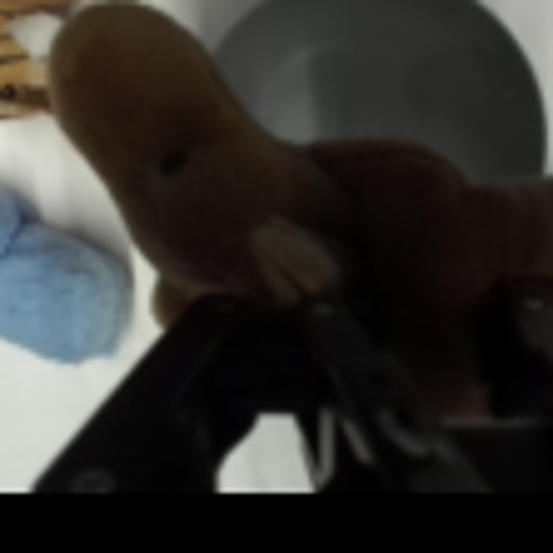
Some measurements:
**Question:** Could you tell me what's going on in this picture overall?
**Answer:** A dark gripper is close to a brown stuffed animal with a long, rounded snout, which fills much of the view. Behind it is a round grey bowl on a white surface. A soft blue object sits at the left, and part of something orange-brown with dark markings shows in the top left corner.

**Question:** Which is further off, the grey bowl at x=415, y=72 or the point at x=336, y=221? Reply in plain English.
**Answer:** Probably the grey bowl.

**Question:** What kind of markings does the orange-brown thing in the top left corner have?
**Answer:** Dark stripes or streaks

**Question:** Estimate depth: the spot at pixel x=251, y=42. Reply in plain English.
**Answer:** 288 mm or so.

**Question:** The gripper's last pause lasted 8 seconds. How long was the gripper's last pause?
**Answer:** 8 seconds

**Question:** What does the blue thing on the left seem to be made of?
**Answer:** Soft, fuzzy fabric

